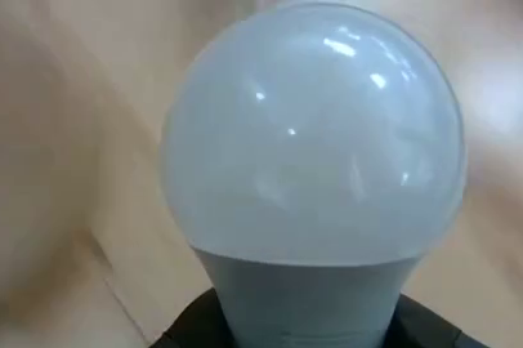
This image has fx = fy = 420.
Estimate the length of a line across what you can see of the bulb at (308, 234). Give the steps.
Real span ≈ 5.0 cm
Edge pixels: (206, 268), (462, 185)
Apparent span = √((462 - 206)² + (268 - 185)²) = 269 px
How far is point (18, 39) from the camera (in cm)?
23.4
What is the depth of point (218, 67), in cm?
7.3
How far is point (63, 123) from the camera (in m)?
0.22
